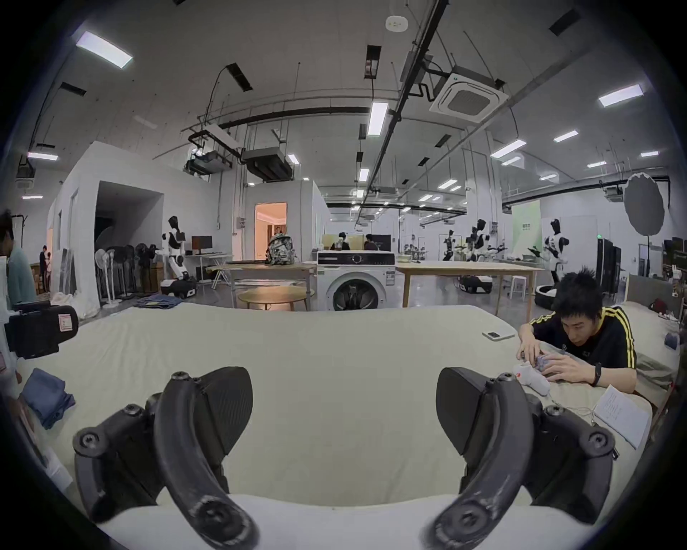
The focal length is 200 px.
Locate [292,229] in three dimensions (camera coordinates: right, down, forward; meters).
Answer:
(-1.606, -1.446, 6.192)

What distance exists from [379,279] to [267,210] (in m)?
6.11

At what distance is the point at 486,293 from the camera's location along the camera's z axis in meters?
3.59

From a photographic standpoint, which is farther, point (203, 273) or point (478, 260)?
point (203, 273)

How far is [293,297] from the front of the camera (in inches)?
69.88

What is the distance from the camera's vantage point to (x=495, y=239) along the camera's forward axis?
17.239ft

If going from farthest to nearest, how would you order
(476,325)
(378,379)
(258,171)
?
(258,171), (476,325), (378,379)

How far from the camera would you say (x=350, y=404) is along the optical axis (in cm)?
37.0

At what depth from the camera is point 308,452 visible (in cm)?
24.7

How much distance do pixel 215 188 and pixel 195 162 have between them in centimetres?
119.8

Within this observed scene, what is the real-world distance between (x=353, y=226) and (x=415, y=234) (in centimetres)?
249.9

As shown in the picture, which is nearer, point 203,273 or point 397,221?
point 203,273

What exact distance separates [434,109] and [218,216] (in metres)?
6.17

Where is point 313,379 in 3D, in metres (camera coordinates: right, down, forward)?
(-0.072, 0.257, 0.455)

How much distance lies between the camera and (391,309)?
1017mm

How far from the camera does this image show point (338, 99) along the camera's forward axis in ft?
11.41

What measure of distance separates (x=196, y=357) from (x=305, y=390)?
360 mm

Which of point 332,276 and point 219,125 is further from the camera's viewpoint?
point 219,125

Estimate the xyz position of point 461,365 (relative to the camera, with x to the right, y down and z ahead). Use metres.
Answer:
(0.330, 0.253, 0.471)

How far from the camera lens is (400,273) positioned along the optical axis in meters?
1.49

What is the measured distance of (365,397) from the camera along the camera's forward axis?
39.1cm

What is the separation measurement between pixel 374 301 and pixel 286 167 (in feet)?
18.07

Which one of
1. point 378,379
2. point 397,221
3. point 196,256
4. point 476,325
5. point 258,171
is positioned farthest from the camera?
point 397,221
